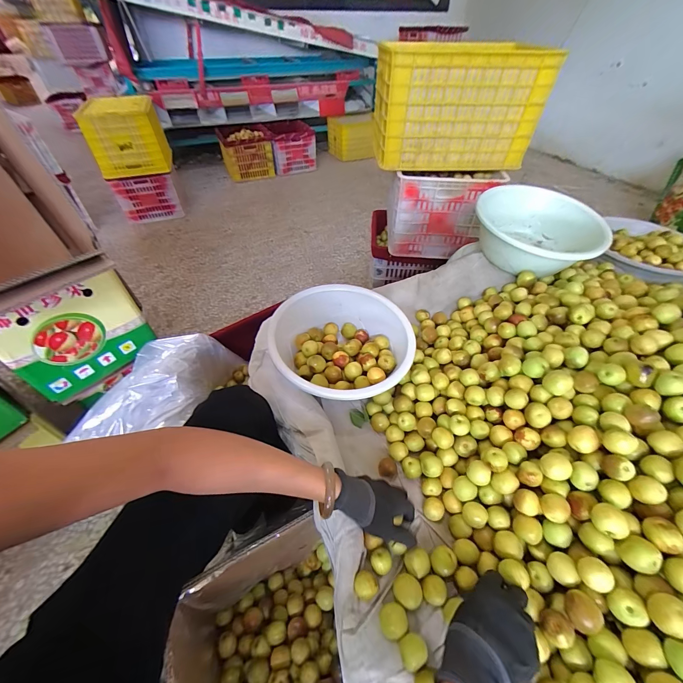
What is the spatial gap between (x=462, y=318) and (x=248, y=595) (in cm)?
72.0

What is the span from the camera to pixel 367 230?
1.781m

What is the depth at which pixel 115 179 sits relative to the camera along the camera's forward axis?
170.9cm

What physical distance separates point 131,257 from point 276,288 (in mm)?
889

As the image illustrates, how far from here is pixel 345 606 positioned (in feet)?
1.268

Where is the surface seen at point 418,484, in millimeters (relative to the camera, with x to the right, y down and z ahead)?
(127, 235, 496)

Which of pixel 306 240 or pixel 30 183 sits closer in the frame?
pixel 30 183

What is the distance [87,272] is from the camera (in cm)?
55.4

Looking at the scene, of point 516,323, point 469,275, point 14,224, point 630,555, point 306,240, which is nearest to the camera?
point 630,555

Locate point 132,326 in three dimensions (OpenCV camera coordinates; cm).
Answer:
(-52.4, -3.7, 75.2)

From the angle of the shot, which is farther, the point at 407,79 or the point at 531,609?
the point at 407,79

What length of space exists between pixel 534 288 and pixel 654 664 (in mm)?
603

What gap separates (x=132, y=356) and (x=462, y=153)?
44.82 inches

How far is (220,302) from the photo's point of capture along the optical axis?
1397 mm

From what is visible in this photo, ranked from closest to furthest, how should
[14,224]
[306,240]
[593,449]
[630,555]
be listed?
1. [630,555]
2. [593,449]
3. [14,224]
4. [306,240]

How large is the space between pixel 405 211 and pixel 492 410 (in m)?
0.768

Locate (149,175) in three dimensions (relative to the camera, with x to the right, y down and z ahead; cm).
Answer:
(-111.3, -95.7, 173.5)

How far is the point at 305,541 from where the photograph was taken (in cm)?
58.5

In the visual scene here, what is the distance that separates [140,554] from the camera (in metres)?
0.423

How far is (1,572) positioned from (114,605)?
659 millimetres

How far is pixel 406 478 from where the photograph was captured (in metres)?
0.507

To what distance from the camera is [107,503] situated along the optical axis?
284 millimetres

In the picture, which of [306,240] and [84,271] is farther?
[306,240]
